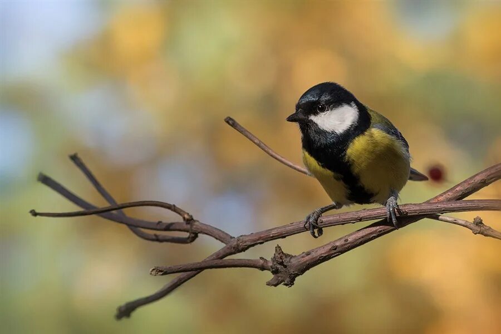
camera to the bird distance pls
Measure in cm. Answer in JSON.
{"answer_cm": 33.8}

Relative to the camera, is the surface at (340, 189) nearer than the surface at (468, 189)? Answer in JSON.
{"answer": false}

What's the z-distance of the surface at (326, 104) from the camera? Measure in cm. Answer in JSON.
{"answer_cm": 34.6}

Any idea how far the bird at (351, 152) is from the surface at (315, 150)? Measure in cm. Answer in JSON.
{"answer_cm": 1.7}

Depth of the surface at (315, 150) from the viewer? Measure in cm. Answer in JSON.
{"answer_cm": 34.6}

Tell me the distance between the surface at (326, 104) and the surface at (340, 189). Measure in cm. Answer in JSON.
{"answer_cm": 3.8}

